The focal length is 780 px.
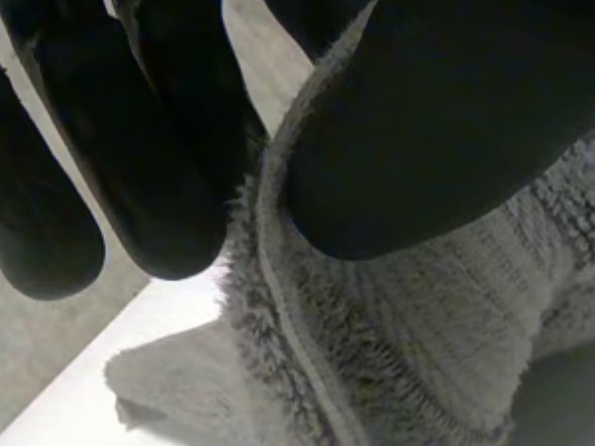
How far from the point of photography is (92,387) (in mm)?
557

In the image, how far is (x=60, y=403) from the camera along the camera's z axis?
57.8 centimetres

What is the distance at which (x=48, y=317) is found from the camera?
25.65 inches

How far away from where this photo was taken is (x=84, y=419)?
0.52m

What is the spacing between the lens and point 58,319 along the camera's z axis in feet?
2.15

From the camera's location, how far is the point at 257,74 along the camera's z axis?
70.8cm

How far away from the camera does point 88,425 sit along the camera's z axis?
0.50 m

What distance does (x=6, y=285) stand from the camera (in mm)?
638
